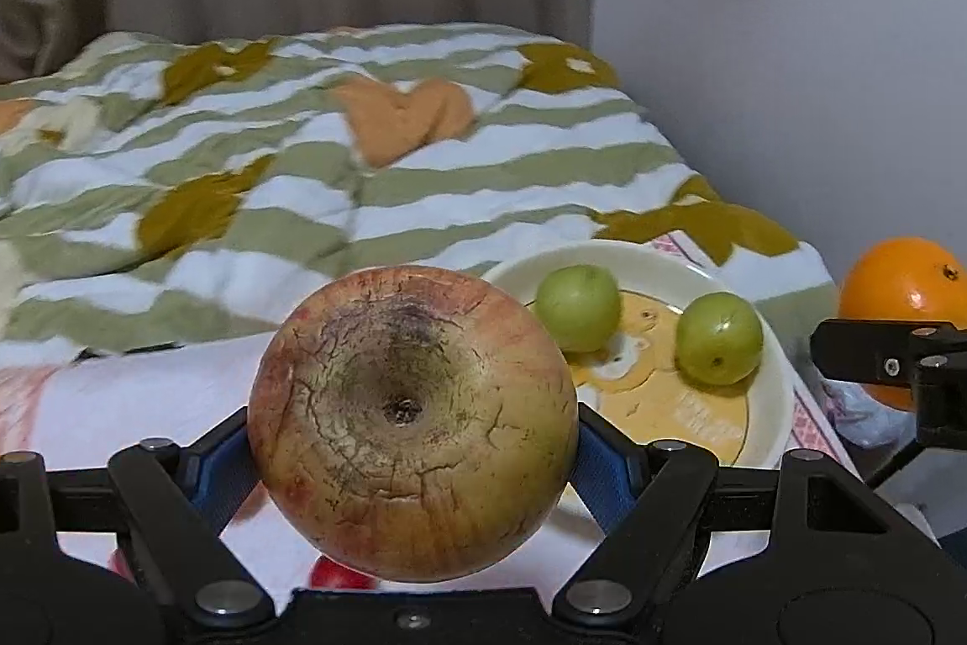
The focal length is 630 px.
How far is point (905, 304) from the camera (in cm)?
14.3
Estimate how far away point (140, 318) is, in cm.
60.8
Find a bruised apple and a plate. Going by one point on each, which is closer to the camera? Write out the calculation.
Bruised apple: at (413, 415), depth ≈ 11.2 cm
Plate: at (642, 270), depth ≈ 39.8 cm
Comparison: 11.2 < 39.8
Closer: bruised apple
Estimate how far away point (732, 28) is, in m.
0.881
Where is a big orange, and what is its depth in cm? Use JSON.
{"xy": [903, 277], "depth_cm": 14.7}
